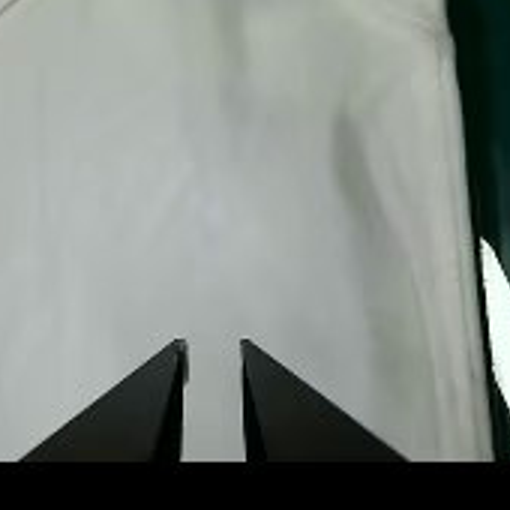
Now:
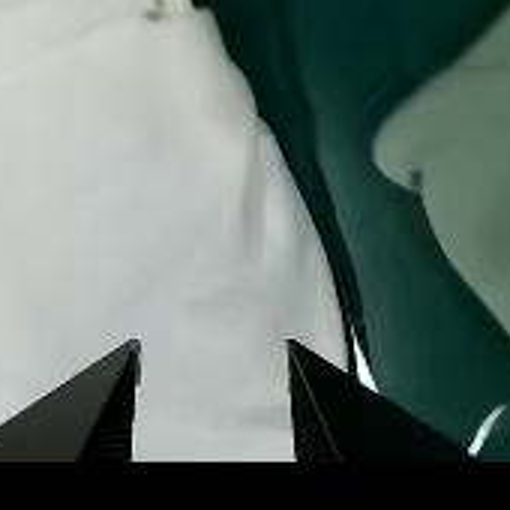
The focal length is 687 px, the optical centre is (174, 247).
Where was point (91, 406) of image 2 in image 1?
on the gripper
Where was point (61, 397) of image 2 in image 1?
on the gripper
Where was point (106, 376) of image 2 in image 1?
on the gripper
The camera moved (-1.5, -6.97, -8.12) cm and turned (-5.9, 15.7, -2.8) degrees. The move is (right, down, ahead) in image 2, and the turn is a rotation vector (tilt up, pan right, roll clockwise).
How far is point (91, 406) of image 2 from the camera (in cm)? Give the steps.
Same point in image 1: it moves with the camera, so can't triangulate
Depth by eye: about 15.2 cm
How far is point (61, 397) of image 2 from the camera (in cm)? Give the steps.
Same point in image 1: it moves with the camera, so can't triangulate
Depth by eye: about 15.6 cm
